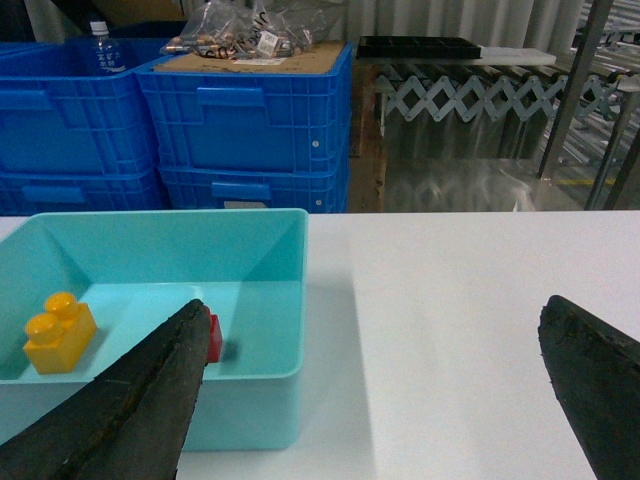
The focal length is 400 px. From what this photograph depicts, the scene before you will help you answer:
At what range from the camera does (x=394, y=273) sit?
0.53m

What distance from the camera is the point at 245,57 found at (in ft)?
2.50

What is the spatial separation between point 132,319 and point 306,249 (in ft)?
0.71

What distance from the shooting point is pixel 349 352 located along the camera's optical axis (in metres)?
0.42

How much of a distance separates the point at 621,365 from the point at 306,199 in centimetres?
64.1

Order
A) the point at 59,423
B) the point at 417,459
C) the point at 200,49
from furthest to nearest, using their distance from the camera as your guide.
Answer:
the point at 200,49 → the point at 417,459 → the point at 59,423

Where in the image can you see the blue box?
(300,299)

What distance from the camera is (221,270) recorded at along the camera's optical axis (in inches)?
19.53

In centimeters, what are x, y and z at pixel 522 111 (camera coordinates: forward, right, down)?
(143.7, 70.6, -50.7)

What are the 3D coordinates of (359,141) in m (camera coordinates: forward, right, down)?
(1.062, 0.091, -0.292)

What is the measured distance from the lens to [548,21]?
70.85 inches

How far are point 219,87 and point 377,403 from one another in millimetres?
503

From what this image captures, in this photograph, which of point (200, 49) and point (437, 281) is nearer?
point (437, 281)

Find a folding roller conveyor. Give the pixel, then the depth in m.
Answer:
[469, 94], 1.446 m

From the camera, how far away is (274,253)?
1.589 ft

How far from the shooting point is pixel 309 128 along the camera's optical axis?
63.5cm

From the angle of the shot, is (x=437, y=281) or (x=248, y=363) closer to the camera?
(x=248, y=363)

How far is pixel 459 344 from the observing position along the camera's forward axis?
1.405 ft

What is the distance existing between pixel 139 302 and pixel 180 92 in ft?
1.12

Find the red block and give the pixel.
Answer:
(214, 335)
